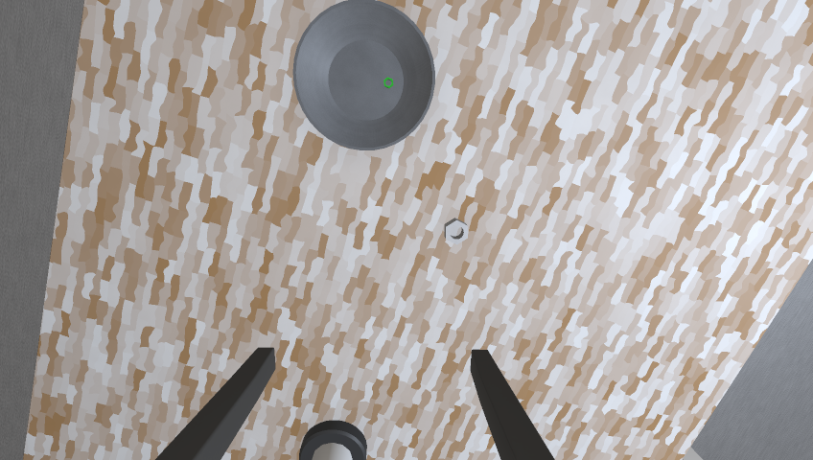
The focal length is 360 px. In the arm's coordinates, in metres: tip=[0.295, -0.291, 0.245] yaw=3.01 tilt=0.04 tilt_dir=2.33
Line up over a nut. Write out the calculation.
Nut: pixel (455, 238)
Going straight down, the gripper lands at: (385, 212)
Offset right in the image ≈ 0.083 m
Offset up in the image ≈ -0.028 m
Image right, in the arm's axes = (cos(yaw), sin(yaw)) = (cos(3.01), sin(3.01)) = (-0.991, 0.131)
Image up, in the arm's axes = (-sin(yaw), cos(yaw)) = (-0.131, -0.991)
Move = offset right × image right + offset up × image up = 0.083 × (-0.991, 0.131) + (-0.028) × (-0.131, -0.991) = (-0.079, 0.039) m
Goal = tip + move = (0.295, -0.291) + (-0.079, 0.039) = (0.216, -0.252) m
Length of the move = √((-0.079)² + 0.039²) = 0.088 m
Lined up already (within 0.02 m)? 0.088 ≥ 0.02, so no
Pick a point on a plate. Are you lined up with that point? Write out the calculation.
Plate: pixel (358, 72)
Going straight down, the gripper lands at: (385, 212)
Offset right in the image ≈ -0.029 m
Offset up in the image ≈ 0.151 m
Image right, in the arm's axes = (cos(yaw), sin(yaw)) = (cos(3.01), sin(3.01)) = (-0.991, 0.131)
Image up, in the arm's axes = (-sin(yaw), cos(yaw)) = (-0.131, -0.991)
Move = offset right × image right + offset up × image up = -0.029 × (-0.991, 0.131) + 0.151 × (-0.131, -0.991) = (0.009, -0.153) m
Goal = tip + move = (0.295, -0.291) + (0.009, -0.153) = (0.304, -0.444) m
Length of the move = √(0.009² + (-0.153)²) = 0.153 m
Lined up (within 0.02 m)? 0.153 ≥ 0.02, so no
